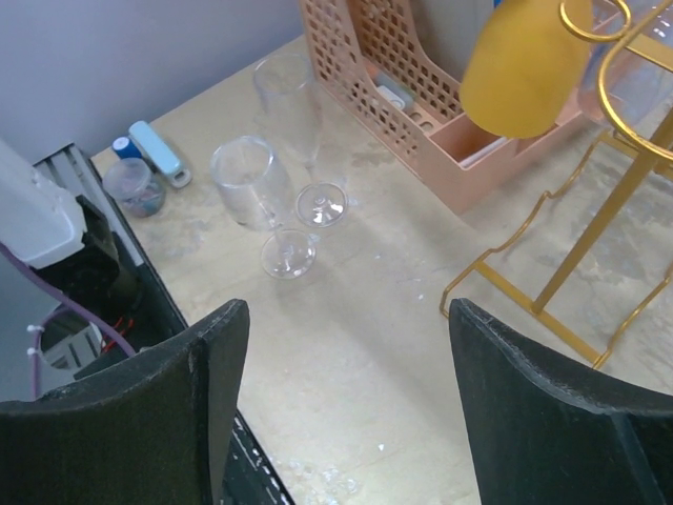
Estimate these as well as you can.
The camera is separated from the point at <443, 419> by 448 millimeters.
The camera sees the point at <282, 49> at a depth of 753 millimeters.
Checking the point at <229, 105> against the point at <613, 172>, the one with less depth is the point at <613, 172>.
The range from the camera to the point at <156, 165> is 620 millimeters.
